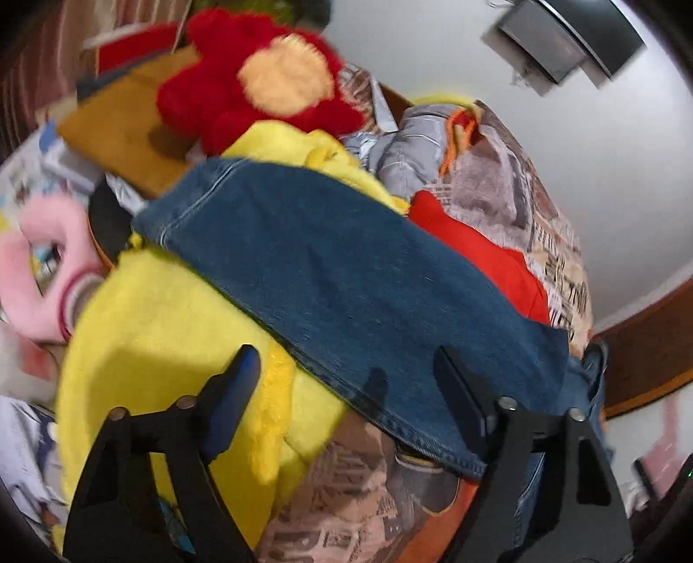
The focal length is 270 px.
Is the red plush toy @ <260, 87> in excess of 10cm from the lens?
Yes
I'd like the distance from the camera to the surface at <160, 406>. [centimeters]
9.6cm
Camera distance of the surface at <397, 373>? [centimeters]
14.4cm
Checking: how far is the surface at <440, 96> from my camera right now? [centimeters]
101.8cm
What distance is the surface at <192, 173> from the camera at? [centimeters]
16.9cm
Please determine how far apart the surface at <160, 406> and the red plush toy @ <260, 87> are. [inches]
11.2in
